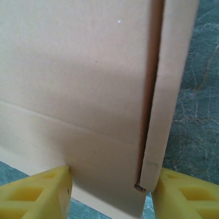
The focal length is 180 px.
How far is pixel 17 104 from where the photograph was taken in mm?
90

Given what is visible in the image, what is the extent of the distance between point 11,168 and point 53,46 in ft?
0.449

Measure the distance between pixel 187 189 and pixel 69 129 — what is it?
55 mm

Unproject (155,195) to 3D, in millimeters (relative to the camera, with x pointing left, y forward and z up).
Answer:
(-22, 85, -41)

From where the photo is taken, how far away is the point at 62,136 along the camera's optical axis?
0.084 m

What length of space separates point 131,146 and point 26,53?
5.6cm

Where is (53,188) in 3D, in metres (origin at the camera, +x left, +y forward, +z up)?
(0.021, 0.068, -0.030)

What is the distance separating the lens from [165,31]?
1.85 inches

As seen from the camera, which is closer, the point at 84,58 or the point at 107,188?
the point at 84,58

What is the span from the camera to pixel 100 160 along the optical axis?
80mm

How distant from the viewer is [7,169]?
161 millimetres

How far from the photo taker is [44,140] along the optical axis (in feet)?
0.306

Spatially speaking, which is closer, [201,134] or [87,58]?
[87,58]

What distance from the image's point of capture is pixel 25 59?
2.90 inches

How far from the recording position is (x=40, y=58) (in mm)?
70

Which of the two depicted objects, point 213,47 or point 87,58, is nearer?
point 87,58

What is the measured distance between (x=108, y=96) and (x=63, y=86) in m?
0.020
